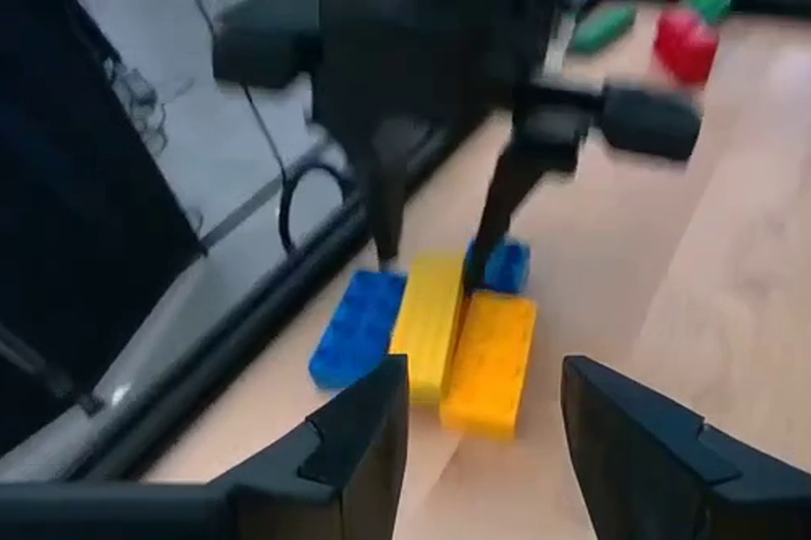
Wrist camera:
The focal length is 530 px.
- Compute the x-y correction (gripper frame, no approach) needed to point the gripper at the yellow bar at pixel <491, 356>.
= Right by 13 millimeters, down by 47 millimeters
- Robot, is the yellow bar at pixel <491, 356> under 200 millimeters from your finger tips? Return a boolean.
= True
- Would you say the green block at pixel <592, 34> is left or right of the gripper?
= right
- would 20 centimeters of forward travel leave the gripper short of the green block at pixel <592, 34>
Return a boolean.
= True
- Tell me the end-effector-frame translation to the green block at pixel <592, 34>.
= Right by 116 millimeters, up by 111 millimeters, forward by 379 millimeters
